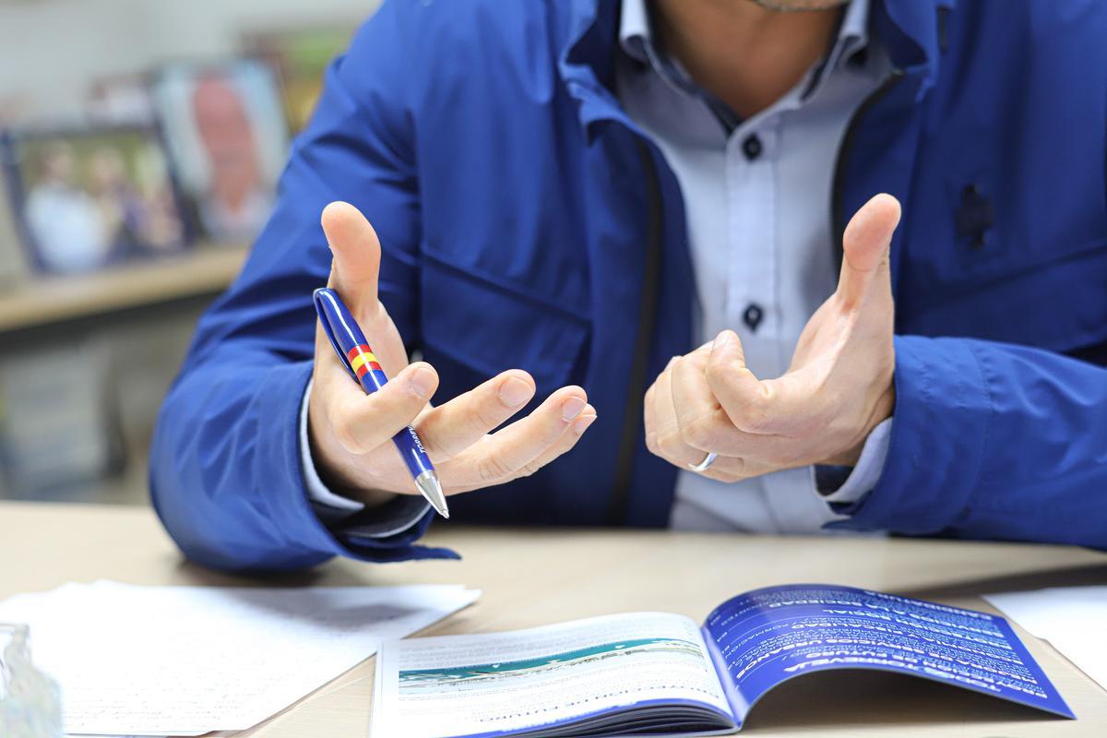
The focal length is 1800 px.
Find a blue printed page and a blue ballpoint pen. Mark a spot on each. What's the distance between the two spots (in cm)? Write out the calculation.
Blue printed page: at (867, 644), depth ≈ 90.0 cm
Blue ballpoint pen: at (372, 383), depth ≈ 95.6 cm
Difference in the image plane ≈ 28.5 cm
Depth difference = 95.6 - 90.0 = 5.6 cm
Distance = √(difference in the image plane² + depth difference²) = √(28.5² + 5.6²) = 29.0 cm
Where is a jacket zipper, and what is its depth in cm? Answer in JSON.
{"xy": [641, 344], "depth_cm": 121.6}
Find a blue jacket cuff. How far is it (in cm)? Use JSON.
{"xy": [929, 440], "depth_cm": 101.2}
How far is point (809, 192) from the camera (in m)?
1.241
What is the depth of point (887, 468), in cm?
100.9
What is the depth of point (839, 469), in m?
1.037
